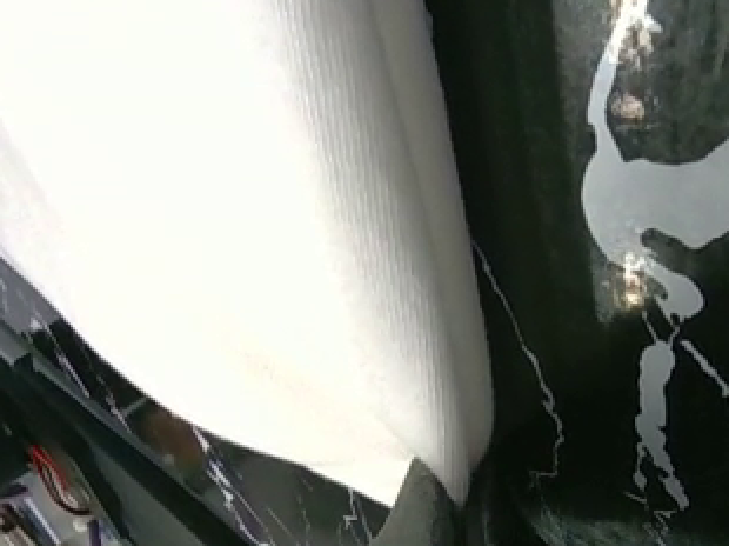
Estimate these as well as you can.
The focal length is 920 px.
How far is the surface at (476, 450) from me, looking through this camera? 126 millimeters.
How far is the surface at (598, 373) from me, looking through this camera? 110 millimeters.
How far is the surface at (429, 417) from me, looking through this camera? 120 millimeters.
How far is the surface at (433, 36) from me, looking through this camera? 102 millimeters.
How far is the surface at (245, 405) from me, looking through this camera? 178 millimeters.
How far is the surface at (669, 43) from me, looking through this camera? 78 millimeters.
